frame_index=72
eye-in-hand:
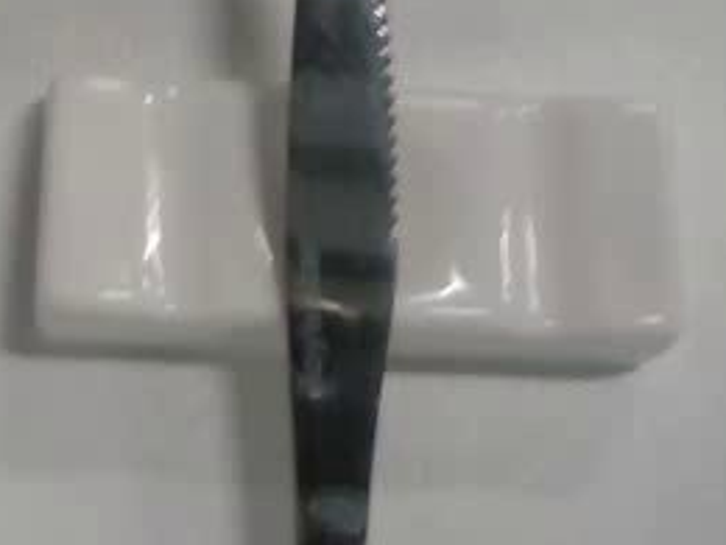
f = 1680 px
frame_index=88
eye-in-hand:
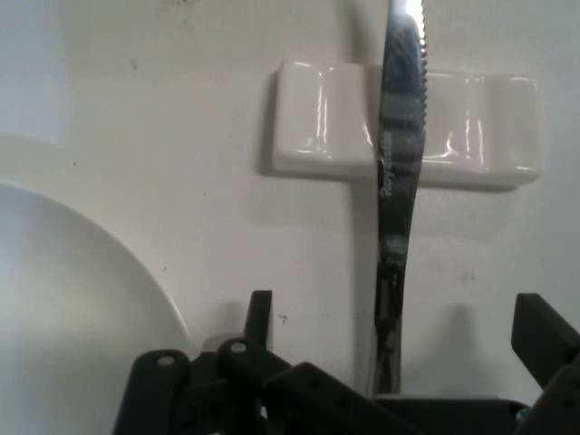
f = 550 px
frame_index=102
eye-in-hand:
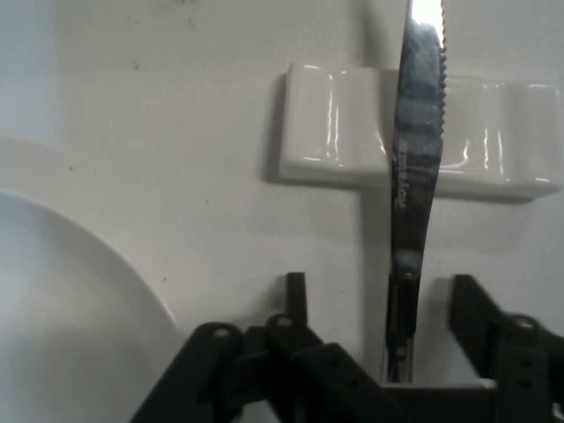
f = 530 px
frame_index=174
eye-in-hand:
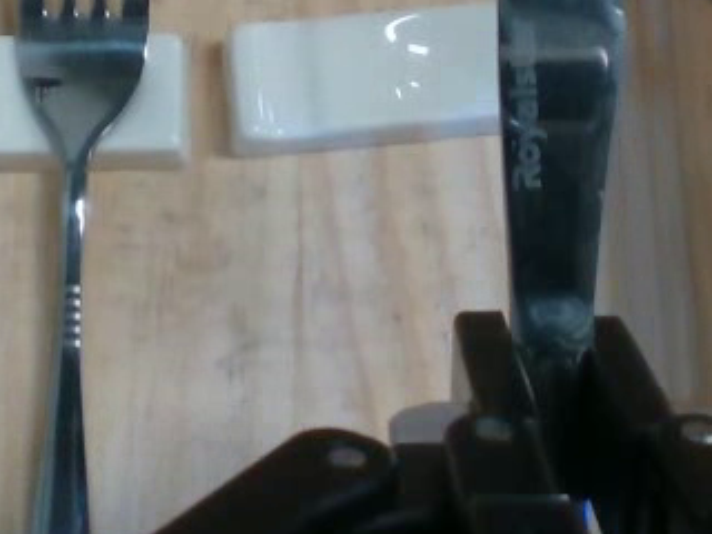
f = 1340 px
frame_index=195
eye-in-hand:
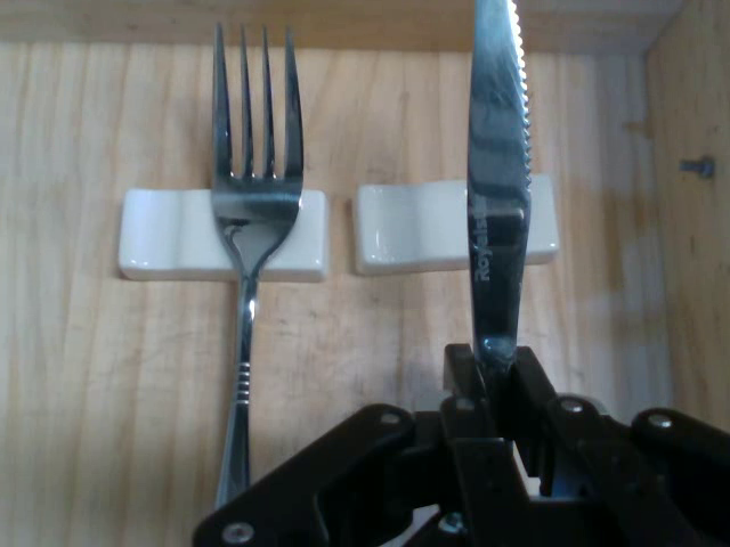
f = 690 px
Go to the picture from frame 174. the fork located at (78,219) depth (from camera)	32 cm
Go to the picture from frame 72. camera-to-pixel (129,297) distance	26 cm
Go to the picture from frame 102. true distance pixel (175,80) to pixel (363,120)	7 cm
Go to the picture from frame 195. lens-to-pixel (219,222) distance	25 cm
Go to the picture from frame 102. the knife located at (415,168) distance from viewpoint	19 cm
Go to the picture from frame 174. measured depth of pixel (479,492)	13 cm
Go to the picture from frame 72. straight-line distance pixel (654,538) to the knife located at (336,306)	7 cm
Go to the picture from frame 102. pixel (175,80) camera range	20 cm
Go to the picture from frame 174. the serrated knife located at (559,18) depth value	16 cm
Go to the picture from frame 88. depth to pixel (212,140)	22 cm
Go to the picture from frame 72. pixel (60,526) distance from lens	26 cm
